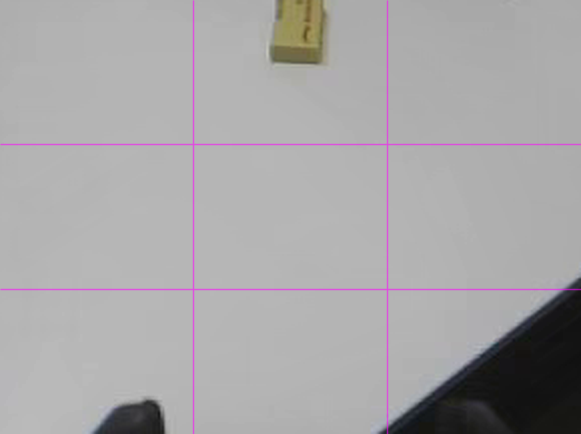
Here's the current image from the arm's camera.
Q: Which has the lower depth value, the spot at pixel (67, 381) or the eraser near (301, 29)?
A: the spot at pixel (67, 381)
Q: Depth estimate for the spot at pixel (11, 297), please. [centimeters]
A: 36.7 cm
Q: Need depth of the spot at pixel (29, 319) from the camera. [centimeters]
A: 36.2 cm
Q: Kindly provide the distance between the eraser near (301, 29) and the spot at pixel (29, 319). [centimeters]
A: 16.4 cm
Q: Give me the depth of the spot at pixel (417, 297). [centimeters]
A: 36.5 cm
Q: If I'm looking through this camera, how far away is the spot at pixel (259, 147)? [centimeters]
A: 40.0 cm
